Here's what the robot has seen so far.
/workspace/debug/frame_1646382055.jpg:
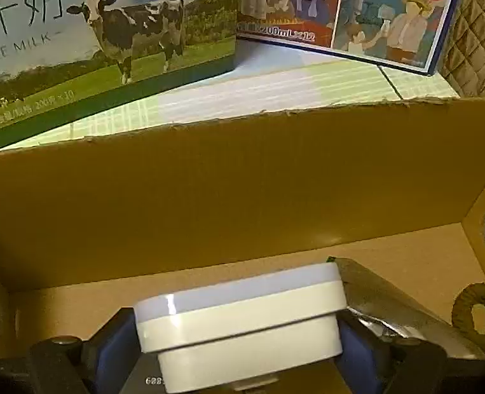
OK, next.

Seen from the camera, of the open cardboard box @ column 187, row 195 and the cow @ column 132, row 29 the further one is the cow.
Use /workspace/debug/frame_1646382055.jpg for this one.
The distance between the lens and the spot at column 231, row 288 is 12 cm.
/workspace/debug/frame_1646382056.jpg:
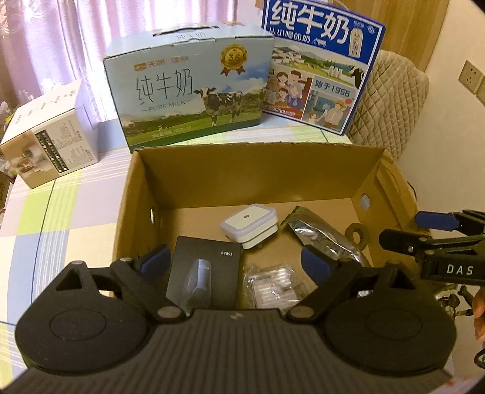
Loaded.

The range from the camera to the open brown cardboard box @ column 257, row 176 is 29 cm.
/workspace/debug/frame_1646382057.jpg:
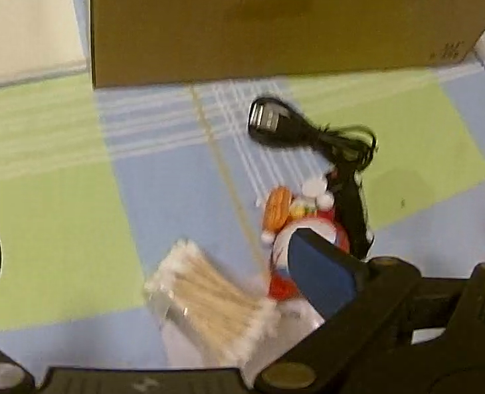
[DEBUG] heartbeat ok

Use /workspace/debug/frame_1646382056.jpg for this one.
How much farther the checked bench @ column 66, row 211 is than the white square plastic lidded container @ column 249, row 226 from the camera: 5 cm.
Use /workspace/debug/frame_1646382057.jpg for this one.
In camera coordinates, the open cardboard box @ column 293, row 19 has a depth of 31 cm.
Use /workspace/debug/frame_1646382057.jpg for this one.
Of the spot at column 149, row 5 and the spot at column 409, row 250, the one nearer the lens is the spot at column 149, row 5.
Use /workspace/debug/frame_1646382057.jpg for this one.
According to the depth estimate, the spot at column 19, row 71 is 32 cm from the camera.
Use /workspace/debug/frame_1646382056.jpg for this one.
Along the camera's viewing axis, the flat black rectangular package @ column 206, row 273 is 24 cm out.
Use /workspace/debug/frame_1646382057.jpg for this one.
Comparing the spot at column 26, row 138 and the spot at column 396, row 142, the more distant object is the spot at column 396, row 142.
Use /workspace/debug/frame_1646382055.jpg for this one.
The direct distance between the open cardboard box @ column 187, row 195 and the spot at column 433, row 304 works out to 18 cm.
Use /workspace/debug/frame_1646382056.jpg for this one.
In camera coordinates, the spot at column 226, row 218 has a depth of 32 cm.
